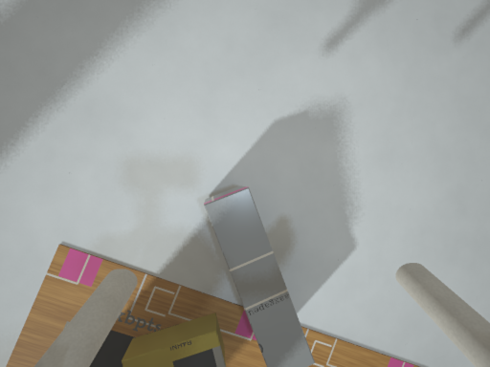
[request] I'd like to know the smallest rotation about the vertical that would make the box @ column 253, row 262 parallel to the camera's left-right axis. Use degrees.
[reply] 69
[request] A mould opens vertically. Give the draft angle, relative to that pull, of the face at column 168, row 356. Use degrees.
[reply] 90
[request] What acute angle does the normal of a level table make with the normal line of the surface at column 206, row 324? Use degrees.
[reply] 90
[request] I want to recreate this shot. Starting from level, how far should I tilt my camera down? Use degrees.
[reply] 82
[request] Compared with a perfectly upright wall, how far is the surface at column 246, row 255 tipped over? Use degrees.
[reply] 90
